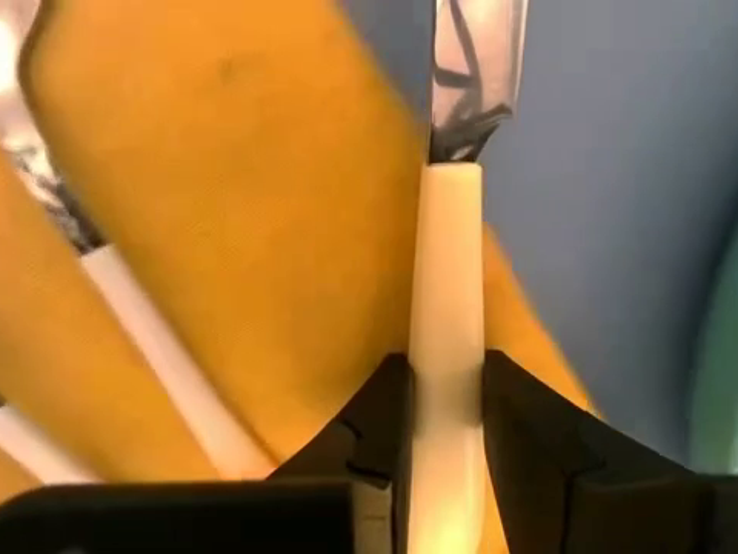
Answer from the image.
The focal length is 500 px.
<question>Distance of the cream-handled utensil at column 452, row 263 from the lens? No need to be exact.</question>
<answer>9 cm</answer>
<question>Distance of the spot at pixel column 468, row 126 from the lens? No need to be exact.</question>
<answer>9 cm</answer>
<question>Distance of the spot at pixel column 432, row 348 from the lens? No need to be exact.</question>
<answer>9 cm</answer>
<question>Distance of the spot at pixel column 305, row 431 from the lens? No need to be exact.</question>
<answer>10 cm</answer>
